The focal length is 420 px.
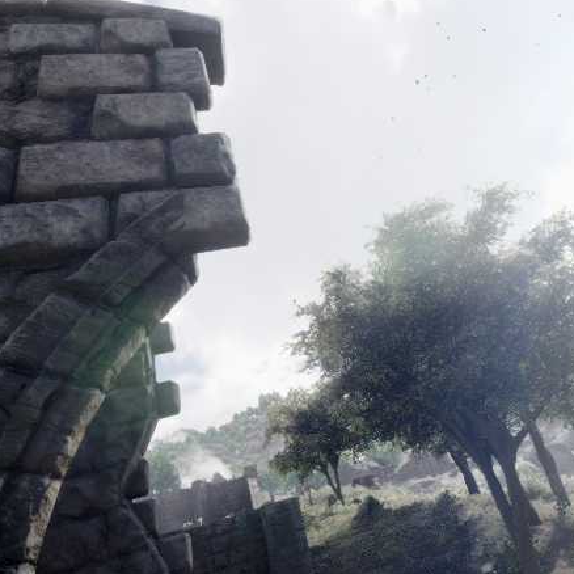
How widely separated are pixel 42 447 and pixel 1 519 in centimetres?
25

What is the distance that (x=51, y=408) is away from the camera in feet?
6.01

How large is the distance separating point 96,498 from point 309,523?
24721 millimetres

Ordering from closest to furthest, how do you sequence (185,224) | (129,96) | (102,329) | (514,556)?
(102,329)
(185,224)
(129,96)
(514,556)

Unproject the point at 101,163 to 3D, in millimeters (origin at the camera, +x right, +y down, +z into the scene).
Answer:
(-987, -674, 2392)

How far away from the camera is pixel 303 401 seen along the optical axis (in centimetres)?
3479

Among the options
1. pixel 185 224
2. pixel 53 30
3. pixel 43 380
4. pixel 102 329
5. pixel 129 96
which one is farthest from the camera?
pixel 53 30

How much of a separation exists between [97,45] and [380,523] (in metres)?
20.7

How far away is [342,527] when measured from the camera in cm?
2083

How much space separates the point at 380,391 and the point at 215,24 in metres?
9.87

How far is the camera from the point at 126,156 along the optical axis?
7.97 ft

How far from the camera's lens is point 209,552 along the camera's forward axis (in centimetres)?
1393

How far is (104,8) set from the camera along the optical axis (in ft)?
10.6

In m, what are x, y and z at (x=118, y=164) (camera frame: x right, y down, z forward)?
(-0.90, -0.67, 2.40)

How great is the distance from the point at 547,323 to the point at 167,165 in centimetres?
862

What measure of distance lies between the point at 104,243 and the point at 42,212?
34 cm

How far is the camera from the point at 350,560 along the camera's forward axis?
1592 centimetres

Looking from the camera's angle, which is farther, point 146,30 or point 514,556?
point 514,556

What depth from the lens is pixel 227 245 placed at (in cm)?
231

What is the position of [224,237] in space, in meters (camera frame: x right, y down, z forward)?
(-0.31, -0.26, 2.24)

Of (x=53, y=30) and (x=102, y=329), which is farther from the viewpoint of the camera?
(x=53, y=30)

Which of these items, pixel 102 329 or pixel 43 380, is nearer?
pixel 43 380

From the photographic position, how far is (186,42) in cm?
327
